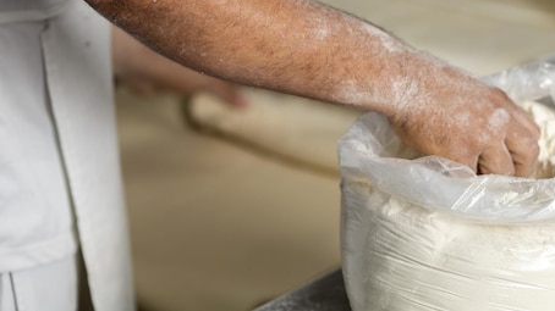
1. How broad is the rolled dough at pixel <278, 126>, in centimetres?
9.7 cm
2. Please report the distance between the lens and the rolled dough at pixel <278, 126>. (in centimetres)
Maybe 263.9 cm.
